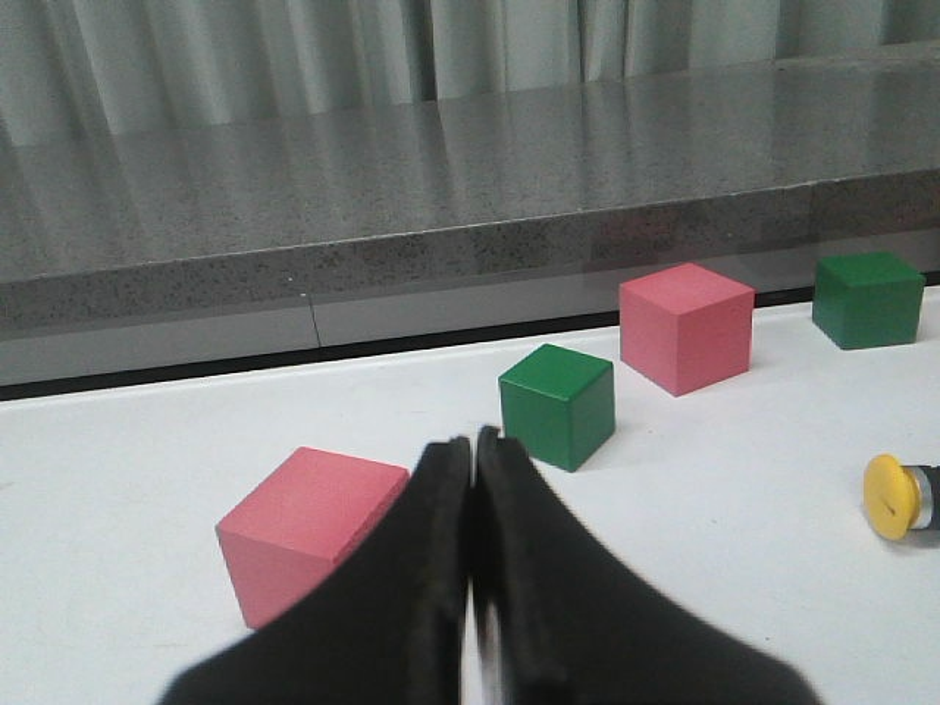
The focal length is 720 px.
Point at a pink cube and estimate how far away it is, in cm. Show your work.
Location: (686, 326)
Edge pixels: (620, 329), (751, 329)
Apparent size = 751 - 620 = 131 px
Real size ≈ 8.3 cm
Depth = focal length * real size / apparent size = 720 * 8.3 / 131 = 45.6 cm
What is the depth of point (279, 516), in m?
0.305
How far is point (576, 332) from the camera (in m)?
0.555
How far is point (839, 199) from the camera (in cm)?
52.1
